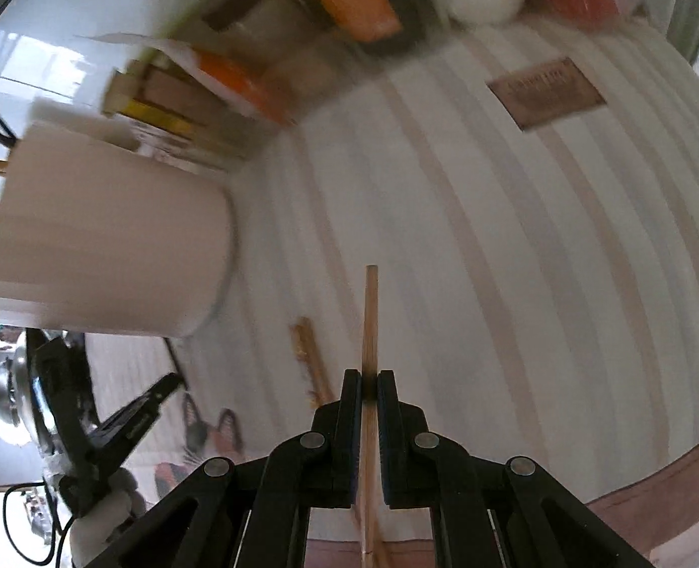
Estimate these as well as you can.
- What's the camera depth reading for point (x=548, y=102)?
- 13.5 cm
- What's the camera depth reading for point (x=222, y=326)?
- 23.8 cm
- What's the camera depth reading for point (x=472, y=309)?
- 15.1 cm
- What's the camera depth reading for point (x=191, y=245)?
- 21.4 cm
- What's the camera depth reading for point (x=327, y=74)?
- 20.0 cm
